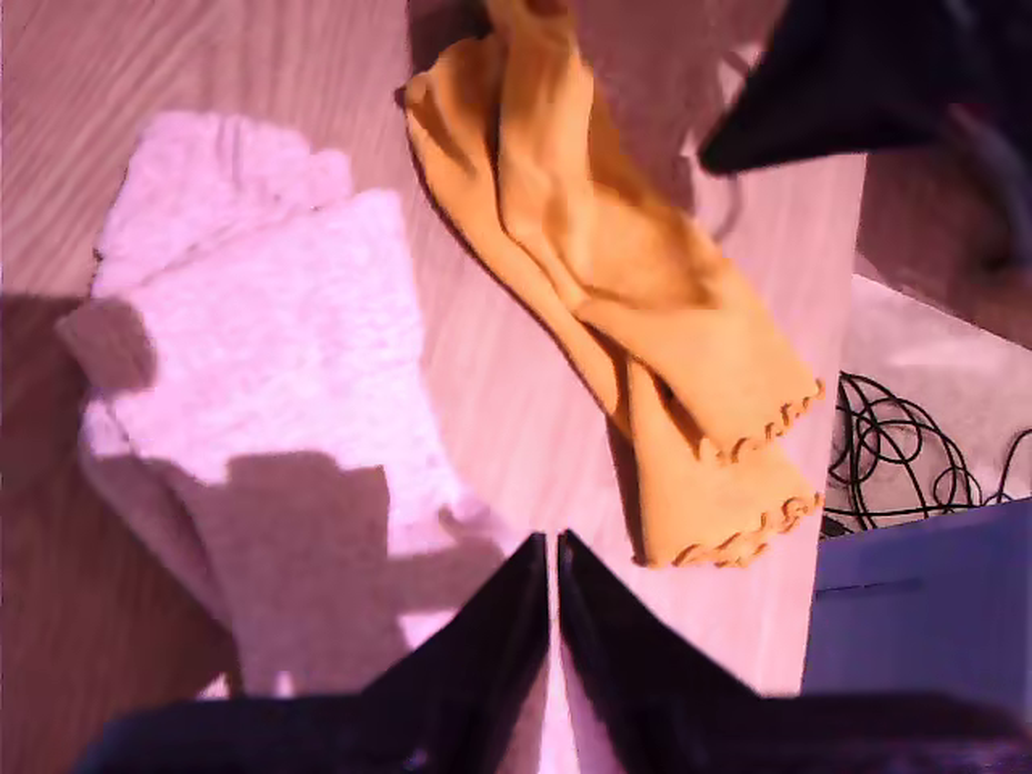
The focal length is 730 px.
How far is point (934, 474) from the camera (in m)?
1.434
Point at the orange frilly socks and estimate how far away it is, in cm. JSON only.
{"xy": [645, 323], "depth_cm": 26.6}
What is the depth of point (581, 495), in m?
0.272
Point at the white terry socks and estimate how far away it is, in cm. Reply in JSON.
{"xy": [276, 323], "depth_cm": 21.4}
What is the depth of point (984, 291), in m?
1.649
